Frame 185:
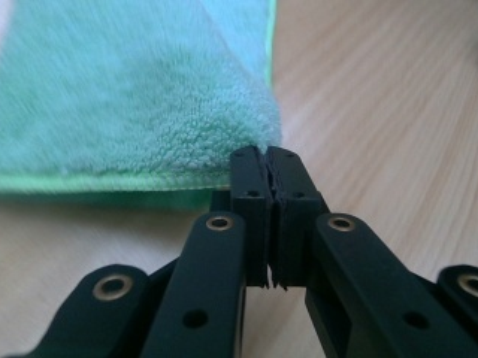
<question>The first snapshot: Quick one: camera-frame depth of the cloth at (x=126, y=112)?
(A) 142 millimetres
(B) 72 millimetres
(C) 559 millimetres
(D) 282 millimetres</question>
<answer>(A)</answer>
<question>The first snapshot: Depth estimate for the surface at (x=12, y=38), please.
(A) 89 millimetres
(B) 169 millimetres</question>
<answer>(B)</answer>
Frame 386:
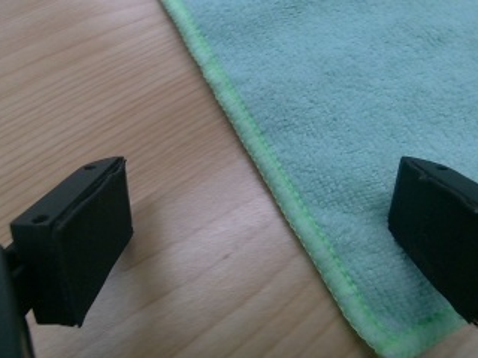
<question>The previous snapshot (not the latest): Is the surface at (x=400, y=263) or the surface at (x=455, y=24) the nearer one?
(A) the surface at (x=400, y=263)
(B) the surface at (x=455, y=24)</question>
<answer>(A)</answer>
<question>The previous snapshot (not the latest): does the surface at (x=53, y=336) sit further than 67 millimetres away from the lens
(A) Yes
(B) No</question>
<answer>(B)</answer>
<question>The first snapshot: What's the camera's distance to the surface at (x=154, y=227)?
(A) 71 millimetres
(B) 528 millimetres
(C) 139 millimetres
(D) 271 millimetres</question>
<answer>(C)</answer>
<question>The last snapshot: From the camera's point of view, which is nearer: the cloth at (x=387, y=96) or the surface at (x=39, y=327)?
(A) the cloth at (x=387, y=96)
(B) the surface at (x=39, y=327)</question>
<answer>(B)</answer>
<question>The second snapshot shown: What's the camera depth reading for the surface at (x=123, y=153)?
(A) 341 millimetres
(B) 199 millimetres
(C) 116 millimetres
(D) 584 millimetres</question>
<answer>(C)</answer>
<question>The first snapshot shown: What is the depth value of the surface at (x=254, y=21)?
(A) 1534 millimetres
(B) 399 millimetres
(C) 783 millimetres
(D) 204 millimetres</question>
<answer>(D)</answer>
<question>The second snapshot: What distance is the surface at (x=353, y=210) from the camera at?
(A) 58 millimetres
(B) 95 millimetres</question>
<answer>(B)</answer>
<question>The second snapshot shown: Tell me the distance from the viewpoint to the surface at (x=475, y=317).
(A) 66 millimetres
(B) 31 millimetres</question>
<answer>(A)</answer>
